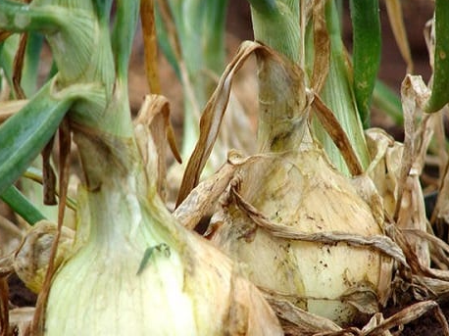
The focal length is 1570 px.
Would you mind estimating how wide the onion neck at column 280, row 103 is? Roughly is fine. ~2 centimeters
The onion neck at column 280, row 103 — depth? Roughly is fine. ~73 centimeters
